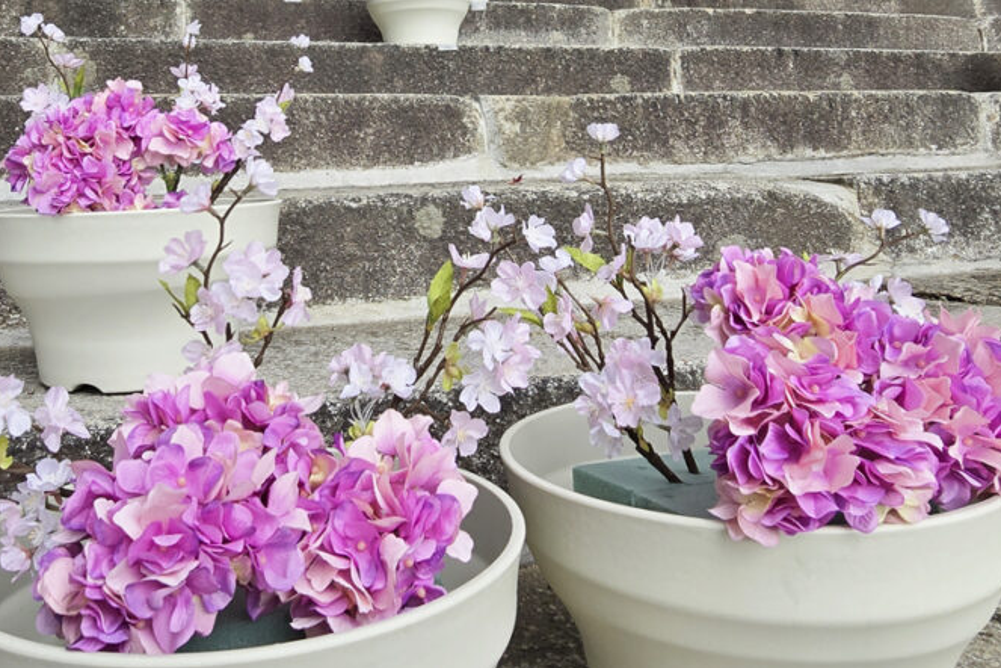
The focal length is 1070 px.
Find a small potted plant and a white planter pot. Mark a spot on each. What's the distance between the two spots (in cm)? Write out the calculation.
Small potted plant: at (121, 210), depth ≈ 109.0 cm
White planter pot: at (106, 287), depth ≈ 110.3 cm
Difference in the image plane ≈ 8.3 cm
Depth difference = 110.3 − 109.0 = 1.3 cm
Total distance = √(difference in the image plane² + depth difference²) = √(8.3² + 1.3²) = 8.4 cm
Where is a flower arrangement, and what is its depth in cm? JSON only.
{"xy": [766, 384], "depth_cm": 73.7}
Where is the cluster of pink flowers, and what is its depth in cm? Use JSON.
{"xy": [242, 516], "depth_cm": 65.2}
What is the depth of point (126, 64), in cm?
218.2
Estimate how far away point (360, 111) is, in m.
2.016
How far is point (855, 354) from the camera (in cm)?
76.5
